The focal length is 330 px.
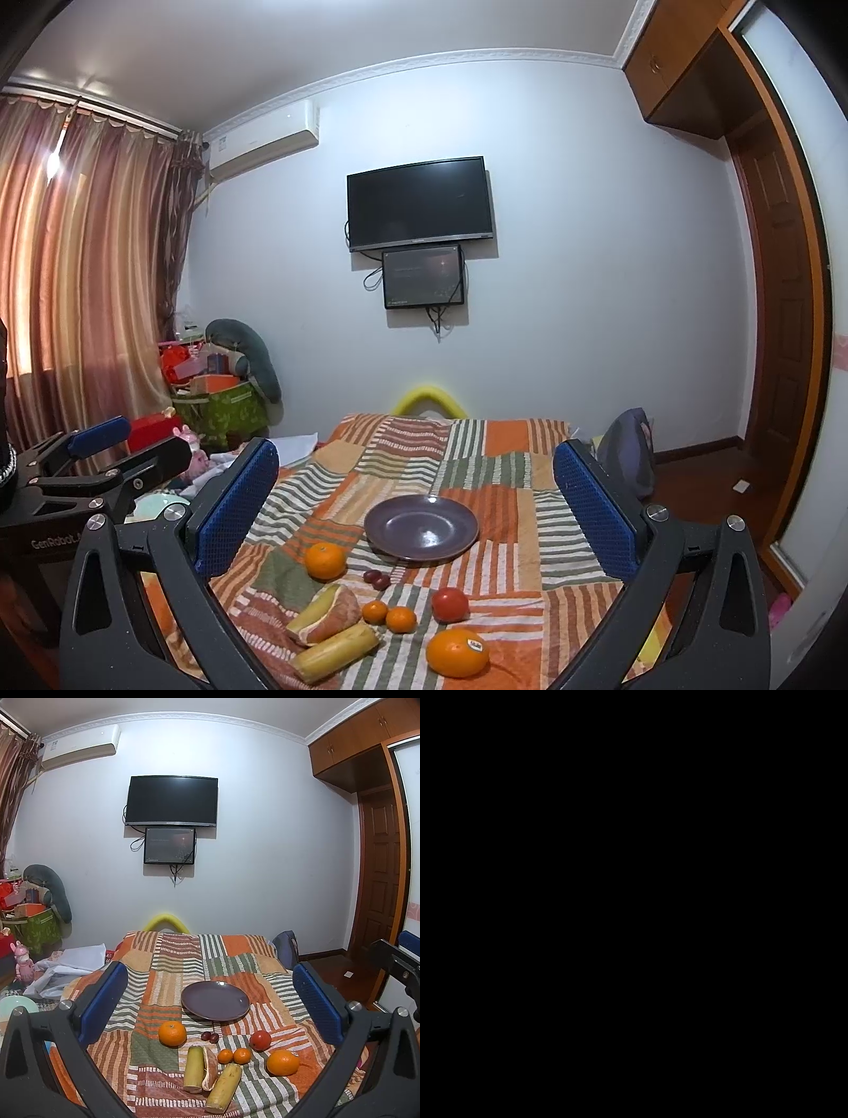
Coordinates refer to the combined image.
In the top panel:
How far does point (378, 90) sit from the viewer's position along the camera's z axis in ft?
4.943

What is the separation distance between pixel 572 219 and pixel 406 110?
1.098 m

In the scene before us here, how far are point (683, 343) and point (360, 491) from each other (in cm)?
177.6

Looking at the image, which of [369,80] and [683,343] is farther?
[369,80]

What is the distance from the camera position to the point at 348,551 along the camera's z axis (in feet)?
1.489

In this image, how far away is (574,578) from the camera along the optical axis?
1.135 ft

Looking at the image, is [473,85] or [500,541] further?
[473,85]

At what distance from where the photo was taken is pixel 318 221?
1.688 m

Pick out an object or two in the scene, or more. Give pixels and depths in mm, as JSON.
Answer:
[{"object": "empty dark purple plate", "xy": [421, 529], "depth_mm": 509}, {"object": "bag", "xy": [628, 451], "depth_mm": 1263}]

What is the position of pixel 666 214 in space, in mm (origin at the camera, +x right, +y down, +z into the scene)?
(1363, -747, 1280)

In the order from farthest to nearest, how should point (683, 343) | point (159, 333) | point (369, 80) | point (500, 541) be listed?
point (159, 333) → point (369, 80) → point (683, 343) → point (500, 541)

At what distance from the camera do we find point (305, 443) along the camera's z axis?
112.5cm

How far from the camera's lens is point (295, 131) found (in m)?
1.506

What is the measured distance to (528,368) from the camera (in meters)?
1.564

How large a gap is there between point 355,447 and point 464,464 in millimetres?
282

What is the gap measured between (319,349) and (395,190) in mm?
944

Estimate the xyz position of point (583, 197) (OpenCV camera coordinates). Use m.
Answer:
(0.856, -0.783, 1.384)

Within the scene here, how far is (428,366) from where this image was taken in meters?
1.665
